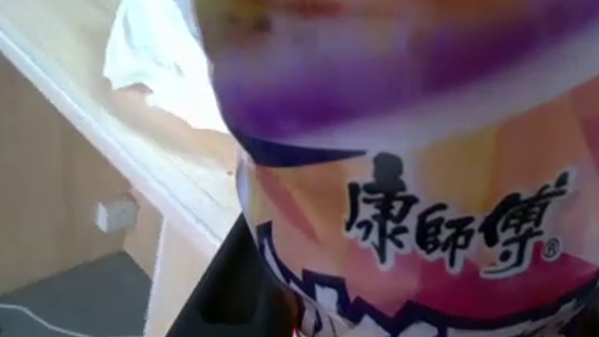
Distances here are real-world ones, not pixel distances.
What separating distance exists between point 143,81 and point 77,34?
163mm

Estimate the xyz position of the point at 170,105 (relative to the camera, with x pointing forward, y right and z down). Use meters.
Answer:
(0.425, -0.099, -0.049)

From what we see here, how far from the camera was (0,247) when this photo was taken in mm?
1324

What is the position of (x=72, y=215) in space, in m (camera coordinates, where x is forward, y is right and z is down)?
(1.399, -0.567, 0.120)

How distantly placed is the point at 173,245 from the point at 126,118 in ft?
0.48

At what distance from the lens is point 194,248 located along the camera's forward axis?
35.1cm

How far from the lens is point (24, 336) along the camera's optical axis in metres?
1.39

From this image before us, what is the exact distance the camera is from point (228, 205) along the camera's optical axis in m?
0.39

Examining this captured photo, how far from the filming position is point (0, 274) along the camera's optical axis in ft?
4.50

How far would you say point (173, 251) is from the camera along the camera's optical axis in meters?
0.35

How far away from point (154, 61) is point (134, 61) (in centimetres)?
1.6

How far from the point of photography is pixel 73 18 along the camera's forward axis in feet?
1.92

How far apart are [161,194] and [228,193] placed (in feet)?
0.15

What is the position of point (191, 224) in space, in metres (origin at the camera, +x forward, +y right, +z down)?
(0.363, -0.072, 0.038)

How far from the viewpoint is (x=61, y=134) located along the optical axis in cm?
125.0

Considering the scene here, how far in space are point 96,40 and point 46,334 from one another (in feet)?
3.61

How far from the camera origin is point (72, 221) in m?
1.41
